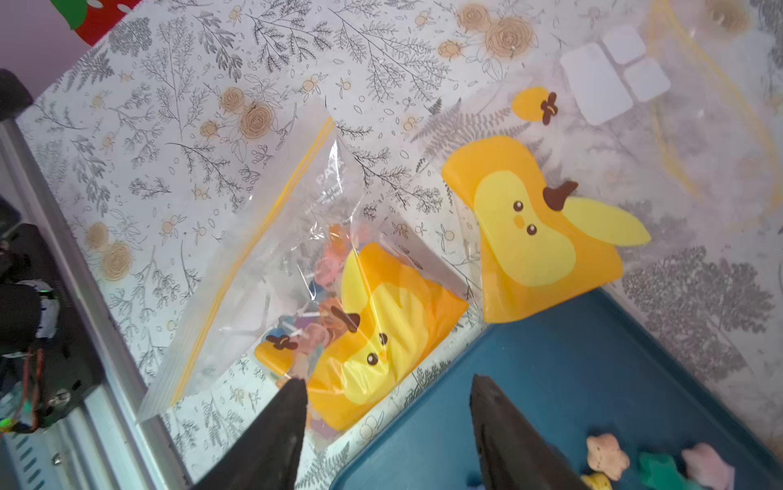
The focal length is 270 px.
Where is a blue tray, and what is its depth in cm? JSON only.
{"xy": [583, 371], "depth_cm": 20.5}
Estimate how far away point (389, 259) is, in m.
0.20
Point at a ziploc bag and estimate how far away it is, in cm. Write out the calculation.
Location: (624, 126)
Endpoints: (558, 55), (643, 265)
Span in pixels = √((643 - 558)² + (265 - 55)²) = 227 px
True span ≈ 18.6 cm
Depth = focal length · true span / span in pixels = 270 · 18.6 / 227 = 22.1 cm
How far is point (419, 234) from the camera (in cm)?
24.6
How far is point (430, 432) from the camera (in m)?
0.22
